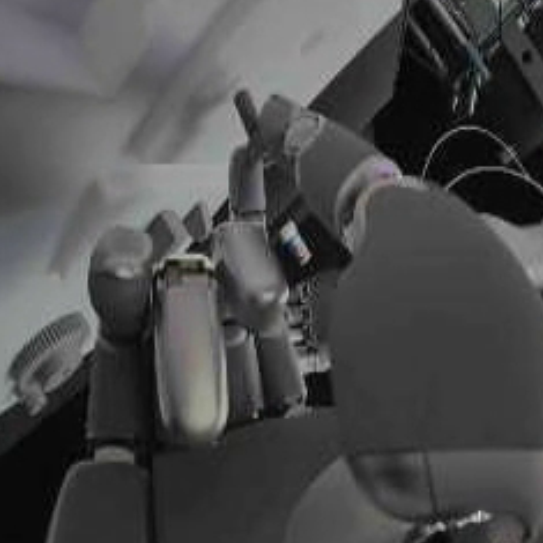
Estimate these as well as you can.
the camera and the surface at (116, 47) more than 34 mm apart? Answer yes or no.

Yes

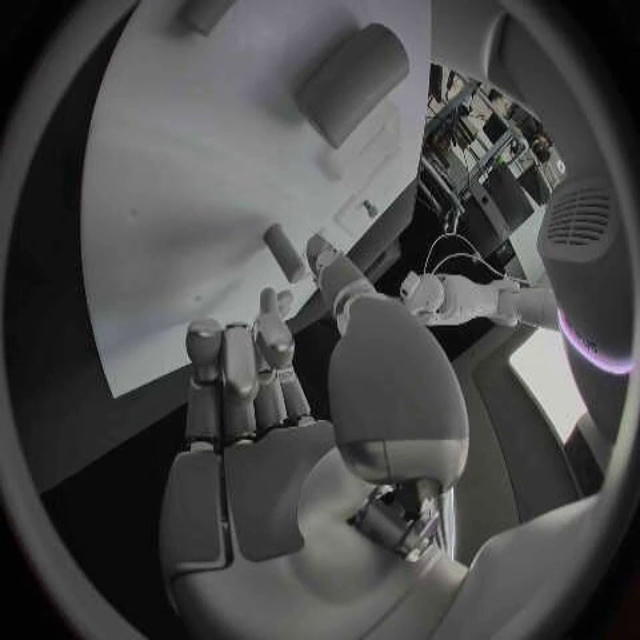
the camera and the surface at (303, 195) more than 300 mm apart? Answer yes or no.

No

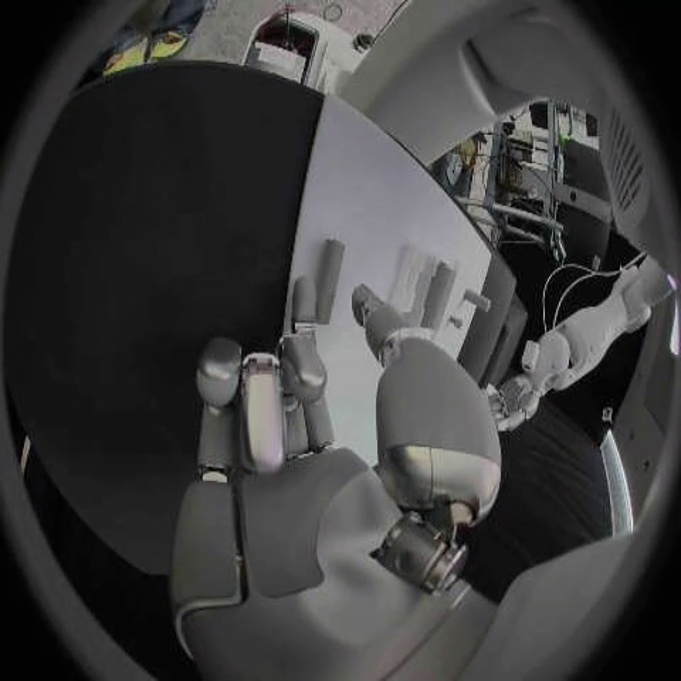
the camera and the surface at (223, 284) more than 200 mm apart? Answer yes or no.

No

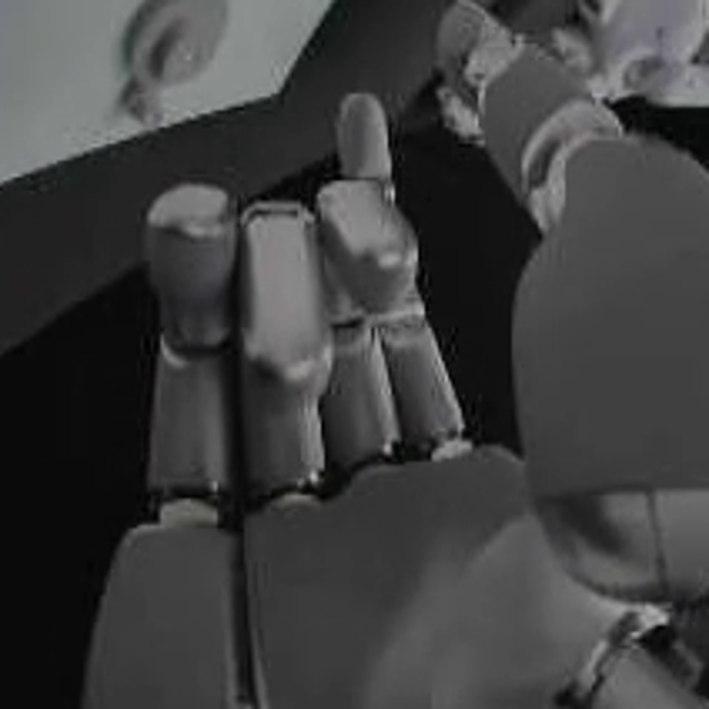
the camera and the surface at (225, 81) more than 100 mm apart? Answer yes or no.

Yes

